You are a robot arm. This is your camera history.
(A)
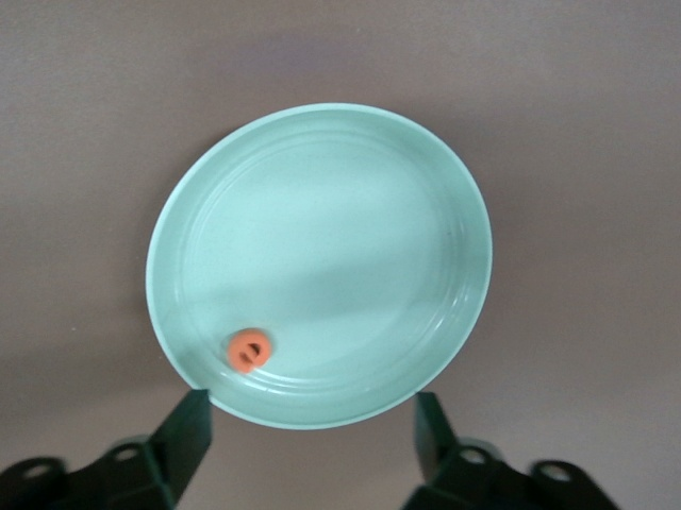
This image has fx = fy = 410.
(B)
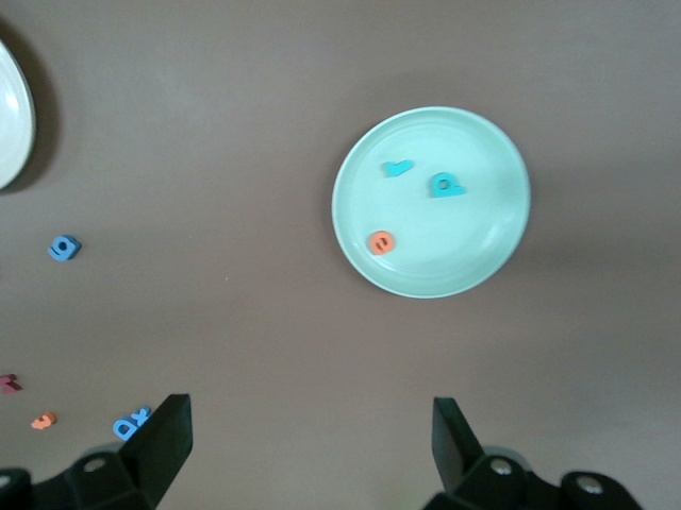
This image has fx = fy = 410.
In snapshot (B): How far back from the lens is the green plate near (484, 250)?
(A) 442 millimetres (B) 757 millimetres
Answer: A
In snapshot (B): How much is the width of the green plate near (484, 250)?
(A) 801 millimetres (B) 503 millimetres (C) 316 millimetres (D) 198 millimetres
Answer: D
